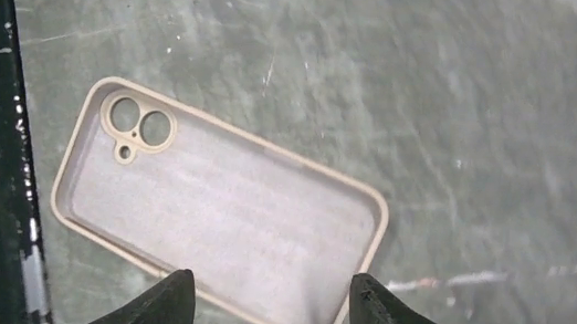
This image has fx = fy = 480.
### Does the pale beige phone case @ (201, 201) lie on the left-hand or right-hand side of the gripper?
left

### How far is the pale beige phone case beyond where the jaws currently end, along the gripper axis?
approx. 7.2 cm

